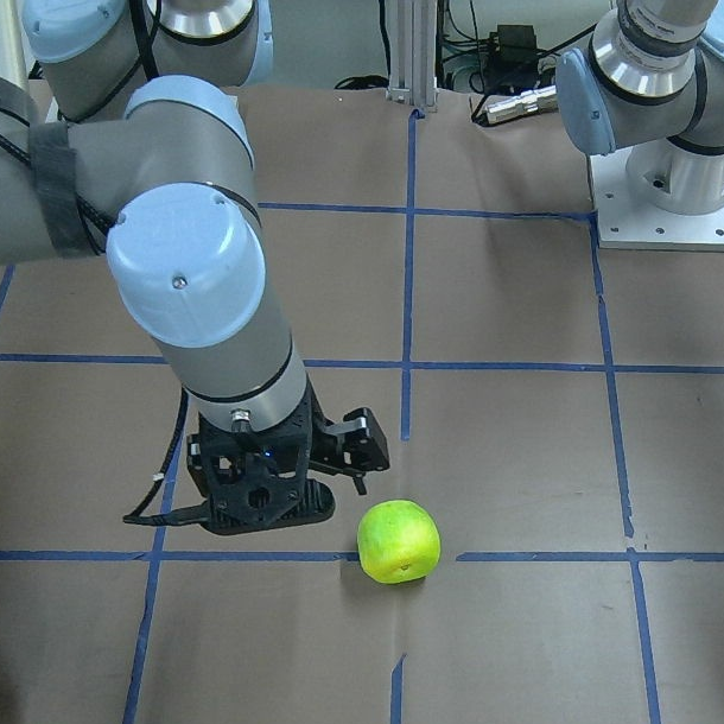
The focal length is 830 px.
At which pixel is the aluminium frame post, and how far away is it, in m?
(411, 24), 1.088 m
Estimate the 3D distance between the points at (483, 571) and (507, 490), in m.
0.10
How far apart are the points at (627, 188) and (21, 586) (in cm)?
86.3
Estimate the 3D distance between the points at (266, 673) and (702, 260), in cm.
73.4
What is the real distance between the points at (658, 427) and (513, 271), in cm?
27.5
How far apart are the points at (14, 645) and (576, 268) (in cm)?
75.2
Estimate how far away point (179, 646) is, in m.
0.80
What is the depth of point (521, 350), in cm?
99.2
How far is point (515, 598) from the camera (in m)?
0.83
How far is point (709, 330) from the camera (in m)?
1.02
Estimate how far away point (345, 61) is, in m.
2.27
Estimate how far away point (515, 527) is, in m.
0.87
